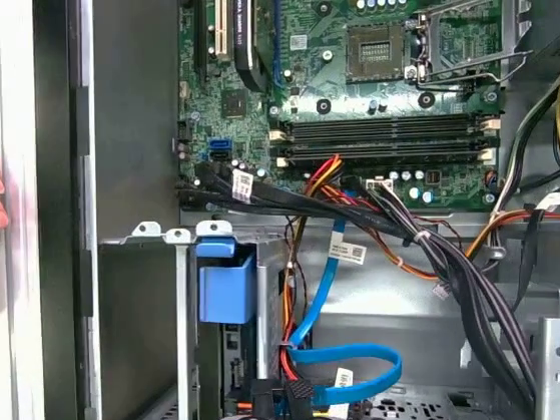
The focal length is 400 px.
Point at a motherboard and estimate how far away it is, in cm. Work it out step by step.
Pixel: (384, 84)
Endpoints: (179, 105), (502, 105)
Apparent size = 502 − 179 = 323 px
Real size ≈ 24.5 cm
Distance = focal length × real size / apparent size = 400 × 24.5 / 323 = 30.3 cm
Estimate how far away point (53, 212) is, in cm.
18.3
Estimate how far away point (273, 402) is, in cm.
15.1
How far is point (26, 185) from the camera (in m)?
0.392
